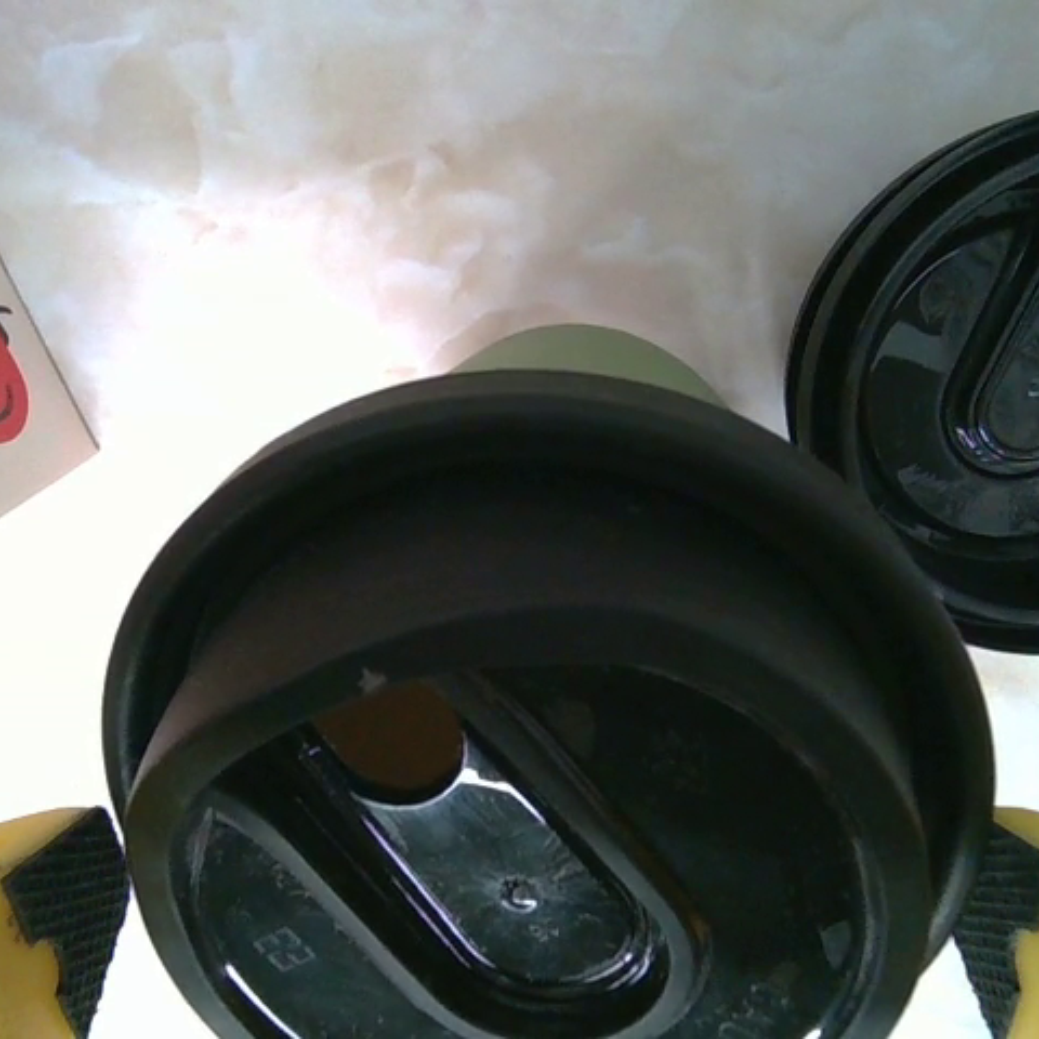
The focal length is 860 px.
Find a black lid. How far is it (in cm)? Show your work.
Position in the image: (1009, 362)
Endpoints: (1004, 124), (1004, 648)
Apparent size = 648 - 124 = 524 px
True size ~ 8.9 cm
Depth = focal length * true size / apparent size = 860 * 8.9 / 524 = 14.6 cm
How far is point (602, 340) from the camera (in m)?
0.168
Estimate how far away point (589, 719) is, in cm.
7.4
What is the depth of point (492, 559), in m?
0.070
